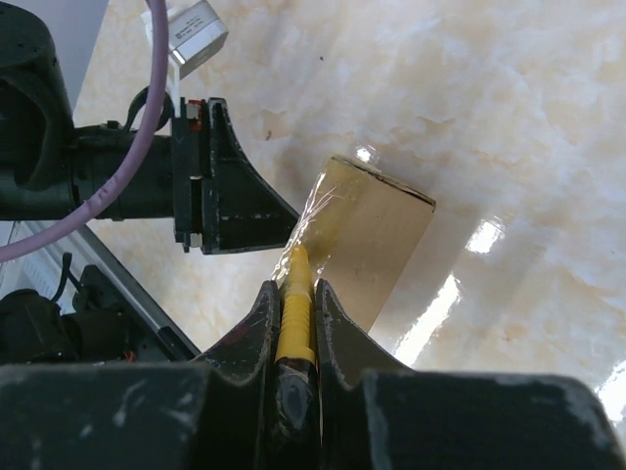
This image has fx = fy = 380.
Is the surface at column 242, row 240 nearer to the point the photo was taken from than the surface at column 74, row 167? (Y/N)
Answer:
N
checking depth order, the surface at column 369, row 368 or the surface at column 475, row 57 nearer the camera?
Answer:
surface at column 369, row 368
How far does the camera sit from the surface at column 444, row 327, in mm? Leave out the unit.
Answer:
283
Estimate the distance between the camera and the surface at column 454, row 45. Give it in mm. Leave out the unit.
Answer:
277
